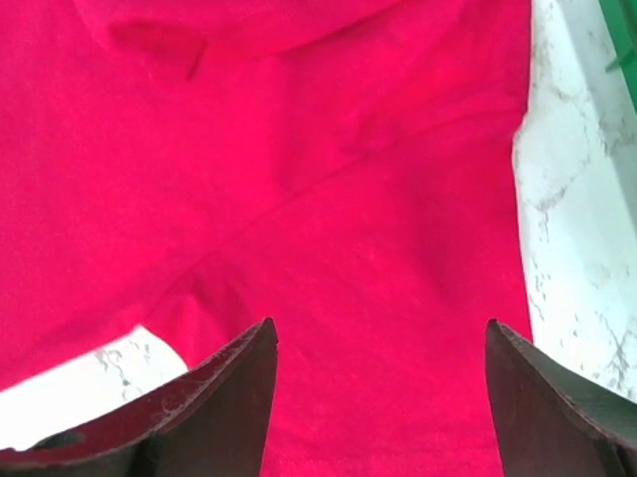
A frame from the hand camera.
how far from the red cloth at (214, 131) are the gripper tips right now
Tell me briefly.
The red cloth at (214, 131) is 17 centimetres away.
